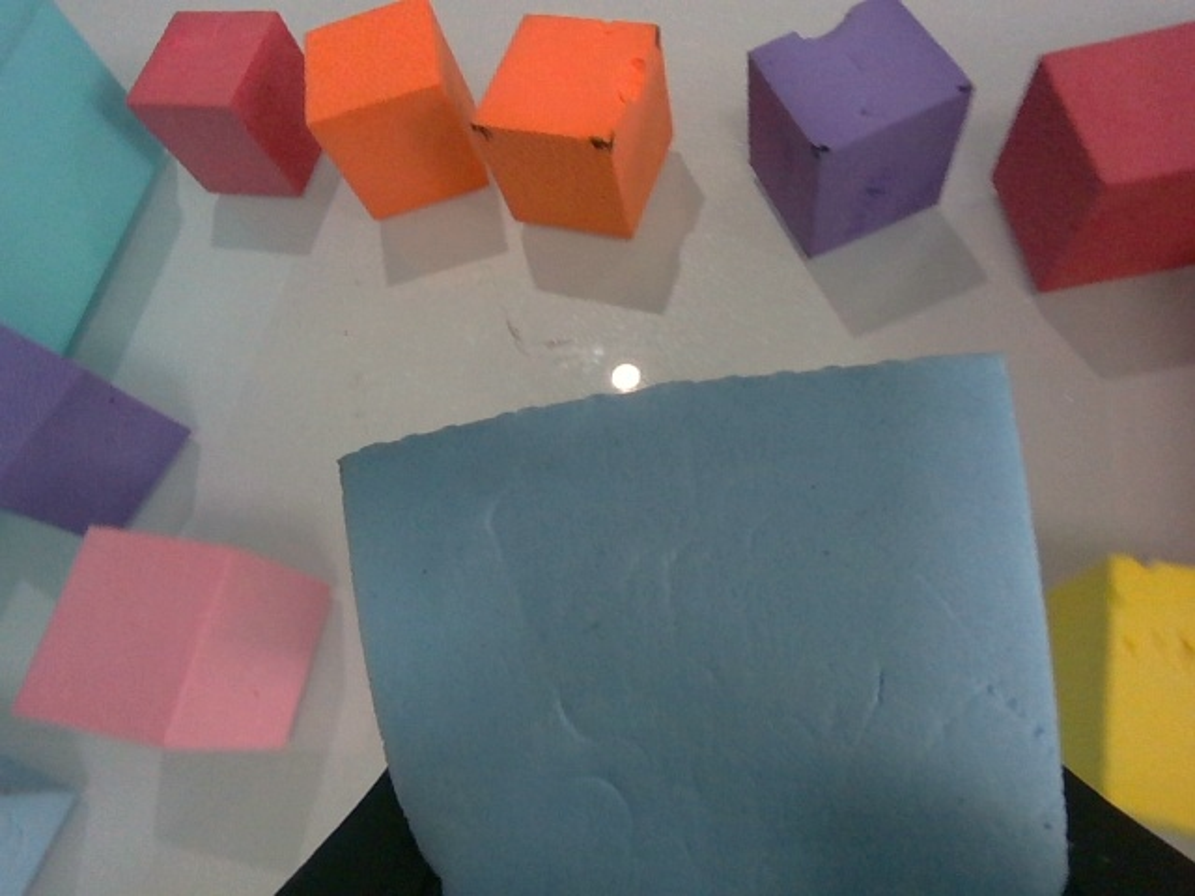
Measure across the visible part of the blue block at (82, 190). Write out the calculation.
True size ≈ 13.8 cm
Edges: (82, 38), (82, 320)
Size in the image = 320 − 38 = 282 px
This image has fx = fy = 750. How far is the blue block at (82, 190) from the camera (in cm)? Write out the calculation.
Distance = focal length × true size / size in the image = 750 × 13.8 / 282 = 36.7 cm
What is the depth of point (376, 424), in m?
0.325
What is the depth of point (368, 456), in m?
0.065
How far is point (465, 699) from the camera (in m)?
0.062
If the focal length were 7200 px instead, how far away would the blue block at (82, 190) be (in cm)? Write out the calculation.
Distance = focal length × true size / size in the image = 7200 × 13.8 / 282 = 352.3 cm
